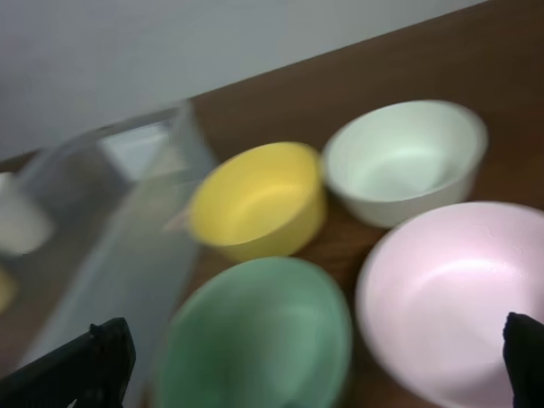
### how much distance between gripper fingers and the pink bowl near (x=479, y=261)
I need it in centimetres.
17.9 centimeters

### how much distance between gripper fingers and the yellow bowl near (x=258, y=200)
I need it in centimetres.
28.0 centimeters

### how much distance between gripper fingers and the cup near (x=401, y=156)
I need it in centimetres.
27.1 centimeters

